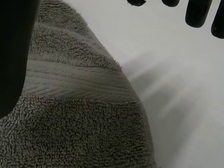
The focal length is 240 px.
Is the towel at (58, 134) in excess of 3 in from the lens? Yes.
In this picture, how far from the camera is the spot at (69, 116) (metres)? 0.17
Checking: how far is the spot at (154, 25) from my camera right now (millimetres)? 335
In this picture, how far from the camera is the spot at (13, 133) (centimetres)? 15
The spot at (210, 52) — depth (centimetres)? 32
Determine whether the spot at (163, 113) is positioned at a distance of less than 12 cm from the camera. No.
